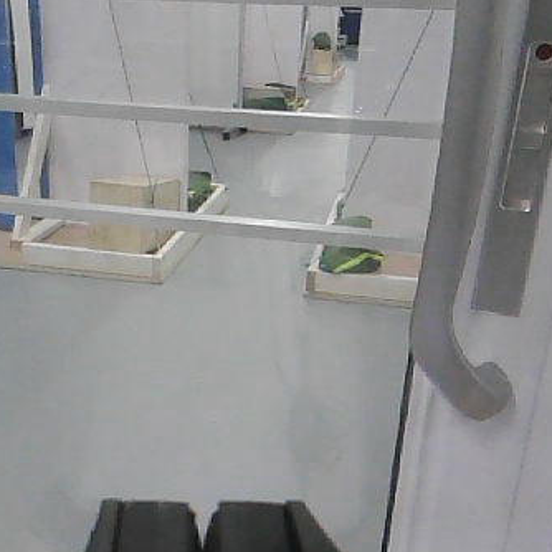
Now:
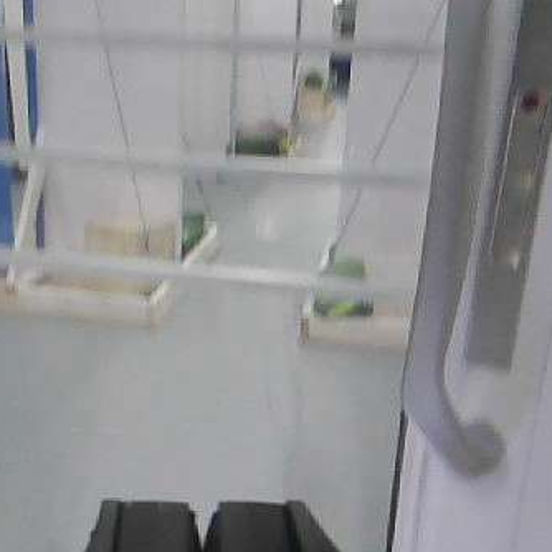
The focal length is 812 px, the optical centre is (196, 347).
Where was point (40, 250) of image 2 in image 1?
[45, 205]
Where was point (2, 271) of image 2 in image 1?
[7, 226]
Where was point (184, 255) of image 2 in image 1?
[190, 212]
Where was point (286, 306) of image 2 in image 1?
[292, 263]
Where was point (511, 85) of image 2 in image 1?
[525, 31]
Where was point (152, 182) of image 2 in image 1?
[158, 136]
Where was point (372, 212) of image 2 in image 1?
[381, 165]
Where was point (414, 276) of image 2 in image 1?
[421, 230]
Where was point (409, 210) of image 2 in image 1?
[417, 163]
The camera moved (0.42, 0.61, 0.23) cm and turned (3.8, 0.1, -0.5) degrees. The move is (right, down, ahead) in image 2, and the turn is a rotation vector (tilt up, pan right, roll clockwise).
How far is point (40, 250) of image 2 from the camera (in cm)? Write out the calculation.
In image 1: (45, 205)
Lens distortion: small
With the camera's turn undone = (45, 205) rotated by (-3.8, -0.1, 0.5) degrees = (46, 259)
Shift in y = 259 - 250 = 9 px, too small to triangulate
Depth by eye ≈ 53.7 cm
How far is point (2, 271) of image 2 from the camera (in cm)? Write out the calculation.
In image 1: (7, 226)
Lens distortion: small
With the camera's turn undone = (7, 226) rotated by (-3.8, -0.1, 0.5) degrees = (8, 279)
Shift in y = 279 - 271 = 8 px, too small to triangulate
Depth by eye ≈ 55.2 cm
